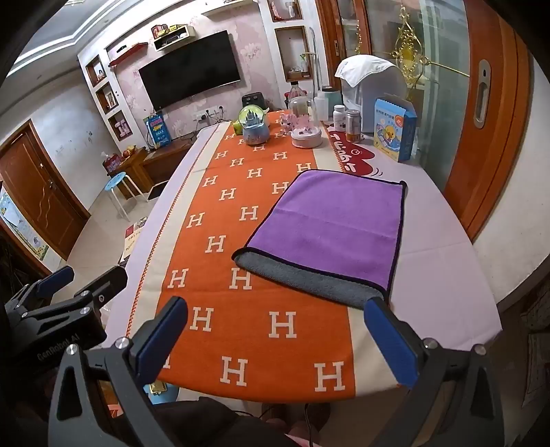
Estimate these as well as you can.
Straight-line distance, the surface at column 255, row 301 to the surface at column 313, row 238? around 17cm
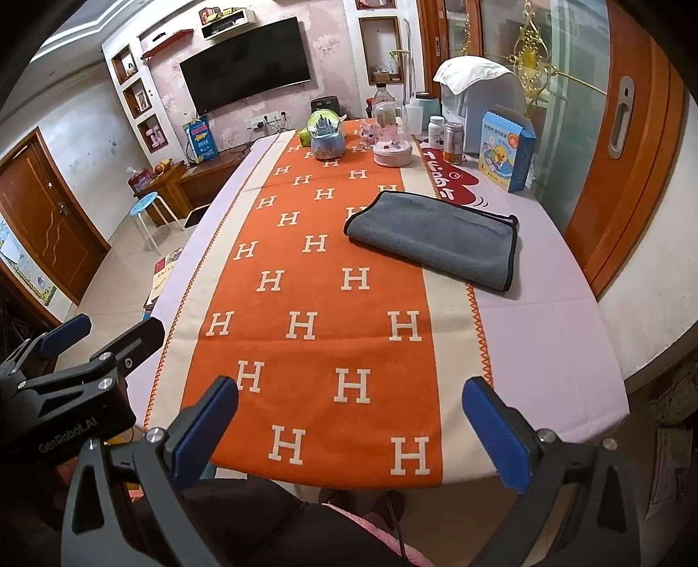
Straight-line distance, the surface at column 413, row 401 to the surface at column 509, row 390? around 13cm
